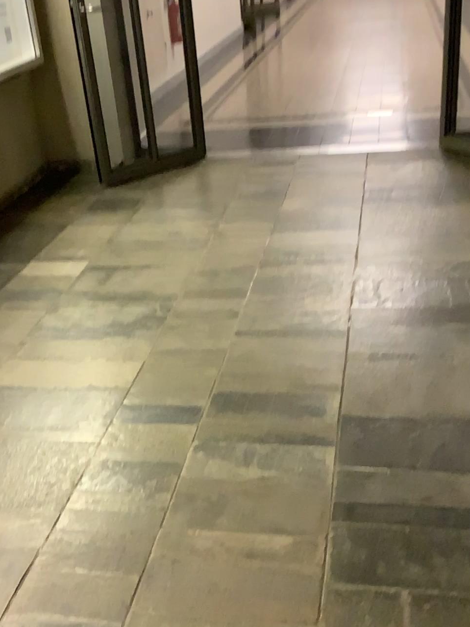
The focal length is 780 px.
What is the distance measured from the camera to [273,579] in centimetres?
189

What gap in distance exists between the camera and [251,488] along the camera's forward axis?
87.7 inches

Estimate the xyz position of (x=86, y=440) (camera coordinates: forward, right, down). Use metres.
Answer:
(2.52, -0.49, 0.41)

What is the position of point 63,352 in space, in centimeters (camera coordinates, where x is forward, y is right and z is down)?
(311, -68, 15)

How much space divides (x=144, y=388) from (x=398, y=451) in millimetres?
946

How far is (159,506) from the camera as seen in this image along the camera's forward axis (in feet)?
7.16

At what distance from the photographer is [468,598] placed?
179 cm

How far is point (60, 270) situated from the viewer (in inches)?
153

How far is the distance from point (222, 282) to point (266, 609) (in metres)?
1.98

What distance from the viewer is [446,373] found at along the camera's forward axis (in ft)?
8.87

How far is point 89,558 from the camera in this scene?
2011mm

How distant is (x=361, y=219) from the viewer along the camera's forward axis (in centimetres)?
417

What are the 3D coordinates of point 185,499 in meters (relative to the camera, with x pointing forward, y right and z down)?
(2.20, -0.14, 0.53)

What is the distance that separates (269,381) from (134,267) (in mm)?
1347

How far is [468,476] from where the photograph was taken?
2182 mm

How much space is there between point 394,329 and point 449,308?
0.30 metres
